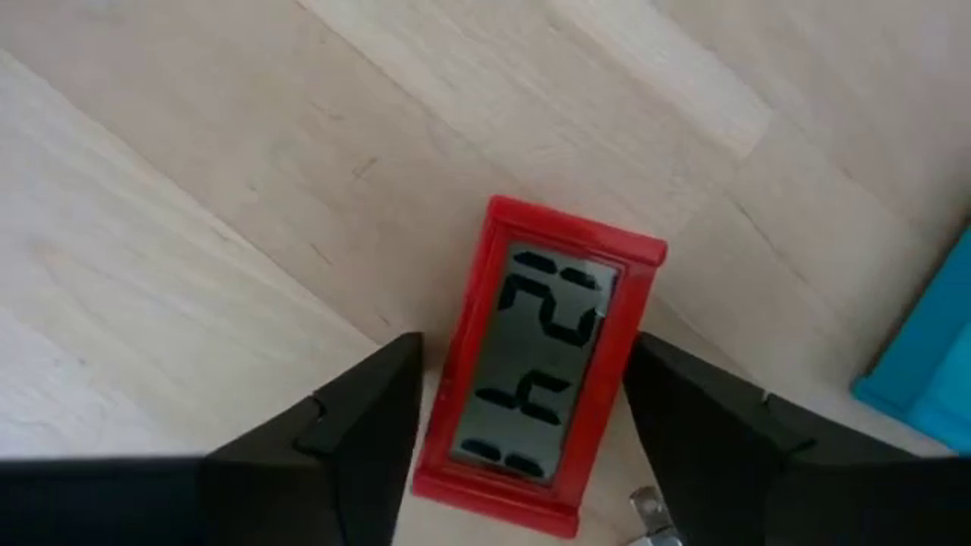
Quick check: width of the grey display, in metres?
About 0.020 meters.
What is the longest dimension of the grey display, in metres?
Around 0.043 meters long.
